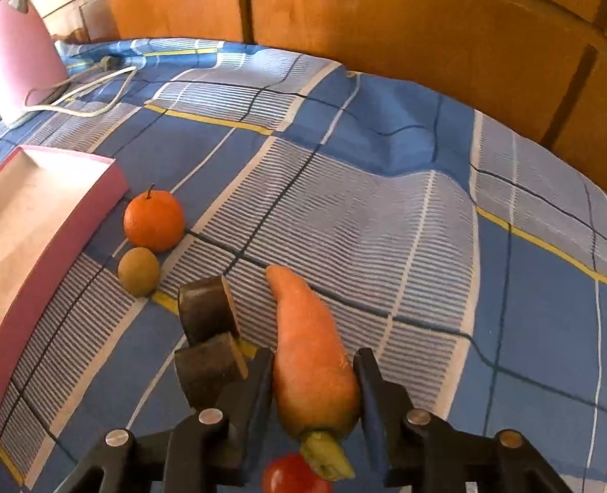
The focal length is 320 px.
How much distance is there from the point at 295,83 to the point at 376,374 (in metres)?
0.262

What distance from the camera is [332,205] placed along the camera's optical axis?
20.5 cm

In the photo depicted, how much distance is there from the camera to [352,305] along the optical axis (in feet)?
0.535

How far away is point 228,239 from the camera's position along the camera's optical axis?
191 millimetres

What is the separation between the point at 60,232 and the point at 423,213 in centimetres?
22.8

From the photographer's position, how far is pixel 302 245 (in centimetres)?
18.7

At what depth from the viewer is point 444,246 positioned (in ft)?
0.543

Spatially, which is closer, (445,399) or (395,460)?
(395,460)

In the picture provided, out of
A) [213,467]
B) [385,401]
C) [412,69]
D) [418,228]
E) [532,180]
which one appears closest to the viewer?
[213,467]

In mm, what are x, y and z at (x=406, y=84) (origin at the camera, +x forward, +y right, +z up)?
(276, 102, 166)

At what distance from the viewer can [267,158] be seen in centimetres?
23.1

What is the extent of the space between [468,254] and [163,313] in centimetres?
17.5

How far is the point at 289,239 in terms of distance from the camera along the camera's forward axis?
0.189m

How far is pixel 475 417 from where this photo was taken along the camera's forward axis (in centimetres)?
12.1

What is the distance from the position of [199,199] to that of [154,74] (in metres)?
0.261

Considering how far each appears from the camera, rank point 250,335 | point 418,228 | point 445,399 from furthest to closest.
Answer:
point 418,228, point 250,335, point 445,399

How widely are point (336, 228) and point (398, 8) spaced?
0.251m

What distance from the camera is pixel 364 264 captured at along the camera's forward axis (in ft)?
0.579

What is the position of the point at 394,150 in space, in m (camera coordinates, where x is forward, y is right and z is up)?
(0.229, 0.070, 0.075)

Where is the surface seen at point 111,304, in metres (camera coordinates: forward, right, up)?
(0.161, -0.115, -0.032)

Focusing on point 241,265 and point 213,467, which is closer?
point 213,467

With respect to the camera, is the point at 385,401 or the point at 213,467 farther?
the point at 385,401

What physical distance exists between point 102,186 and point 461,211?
240mm
